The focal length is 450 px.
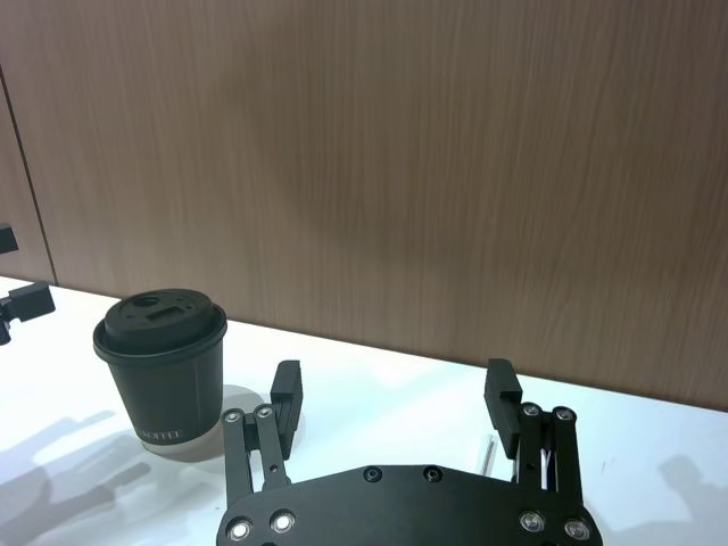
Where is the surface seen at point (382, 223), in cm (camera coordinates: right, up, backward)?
(1.6, 4.8, -43.1)

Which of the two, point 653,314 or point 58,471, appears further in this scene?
point 653,314

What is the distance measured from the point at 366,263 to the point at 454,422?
0.173 metres

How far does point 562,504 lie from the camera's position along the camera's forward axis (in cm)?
10.4

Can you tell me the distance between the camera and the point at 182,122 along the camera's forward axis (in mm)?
462

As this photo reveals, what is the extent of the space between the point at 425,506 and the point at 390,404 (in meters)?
0.300

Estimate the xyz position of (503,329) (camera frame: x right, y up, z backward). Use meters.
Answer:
(0.132, -0.054, -0.430)

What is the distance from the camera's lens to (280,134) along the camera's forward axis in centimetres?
43.2

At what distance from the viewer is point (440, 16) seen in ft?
1.151

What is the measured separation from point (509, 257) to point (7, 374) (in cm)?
49.3

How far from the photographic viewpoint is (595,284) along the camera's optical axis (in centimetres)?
38.7

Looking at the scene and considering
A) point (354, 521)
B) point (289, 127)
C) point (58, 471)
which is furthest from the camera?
point (289, 127)

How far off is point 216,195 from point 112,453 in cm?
26.6

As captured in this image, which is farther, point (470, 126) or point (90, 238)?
point (90, 238)

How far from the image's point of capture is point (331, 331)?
0.499m

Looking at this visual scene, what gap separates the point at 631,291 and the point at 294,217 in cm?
32.1

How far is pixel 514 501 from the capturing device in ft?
0.345

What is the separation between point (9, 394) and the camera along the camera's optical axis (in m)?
0.404

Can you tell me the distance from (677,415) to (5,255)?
2.715ft

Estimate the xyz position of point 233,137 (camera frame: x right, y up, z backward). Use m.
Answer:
(-0.133, 0.137, -0.449)

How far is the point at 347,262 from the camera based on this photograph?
1.507 ft

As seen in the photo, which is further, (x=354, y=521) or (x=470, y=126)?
(x=470, y=126)

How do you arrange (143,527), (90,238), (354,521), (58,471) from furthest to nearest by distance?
(90,238) > (58,471) > (143,527) > (354,521)
